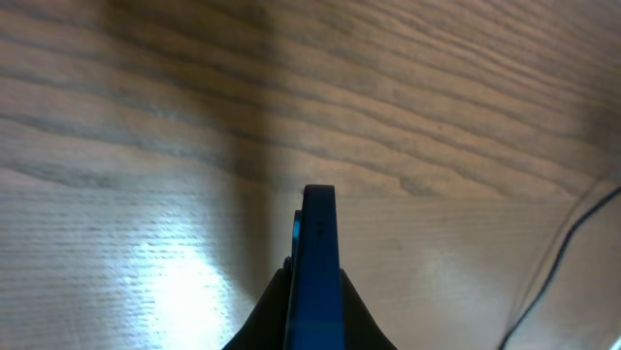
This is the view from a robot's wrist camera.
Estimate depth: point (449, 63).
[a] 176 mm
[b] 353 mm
[a] 176 mm
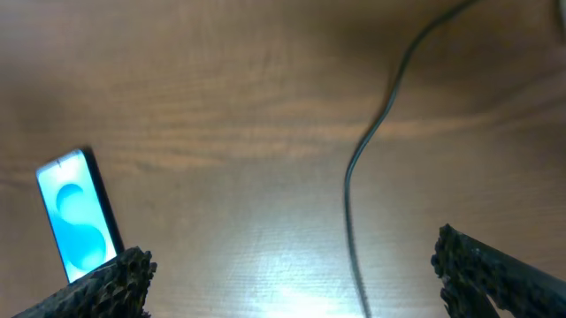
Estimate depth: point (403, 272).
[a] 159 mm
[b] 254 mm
[b] 254 mm
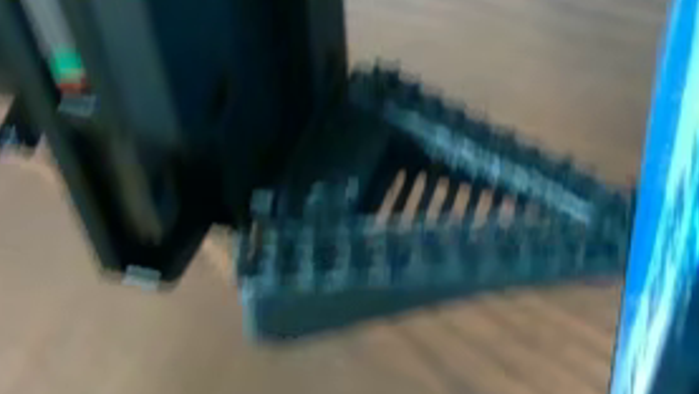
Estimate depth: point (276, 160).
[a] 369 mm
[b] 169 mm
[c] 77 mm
[b] 169 mm
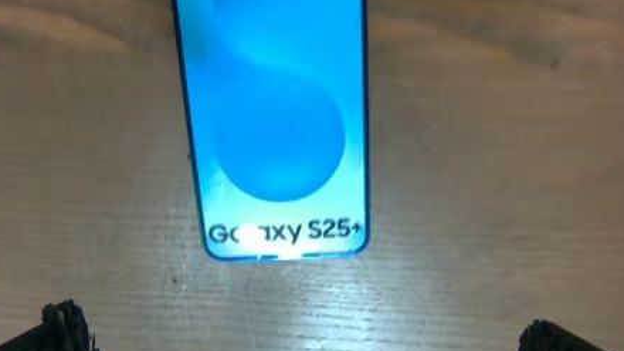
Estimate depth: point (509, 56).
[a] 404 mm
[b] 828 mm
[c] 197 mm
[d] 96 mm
[c] 197 mm
